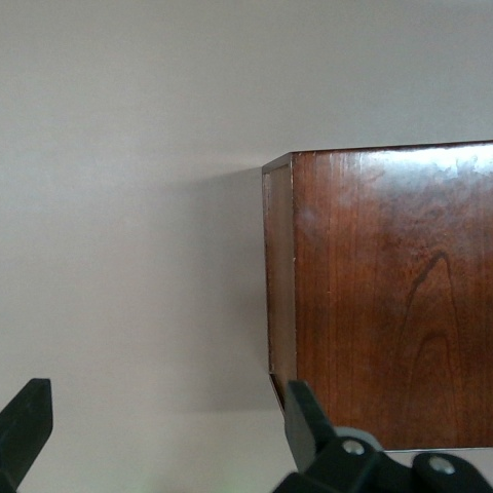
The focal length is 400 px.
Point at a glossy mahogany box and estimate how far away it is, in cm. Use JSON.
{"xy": [391, 241], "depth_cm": 42.0}
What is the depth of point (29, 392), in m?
0.138
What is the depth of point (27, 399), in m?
0.137
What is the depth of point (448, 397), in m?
0.440
